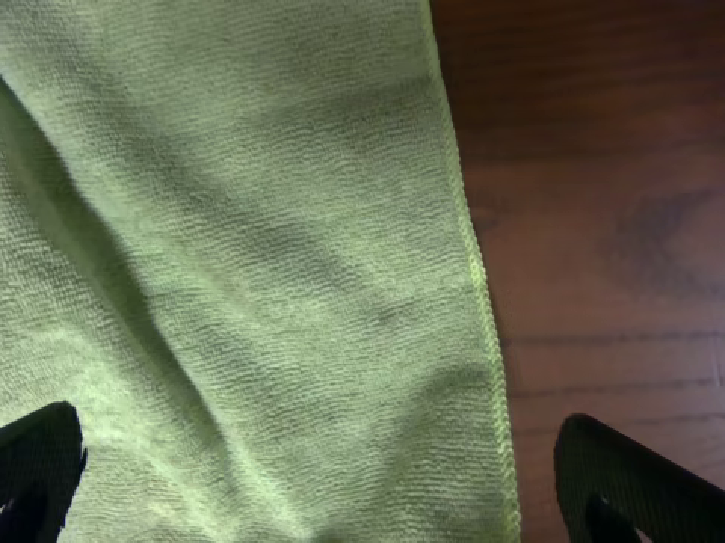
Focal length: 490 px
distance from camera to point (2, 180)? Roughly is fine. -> approximately 151 mm
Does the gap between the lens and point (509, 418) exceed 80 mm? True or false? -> true
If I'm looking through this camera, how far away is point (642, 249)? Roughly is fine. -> approximately 190 mm
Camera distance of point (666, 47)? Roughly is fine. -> approximately 174 mm
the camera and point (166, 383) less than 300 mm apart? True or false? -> true
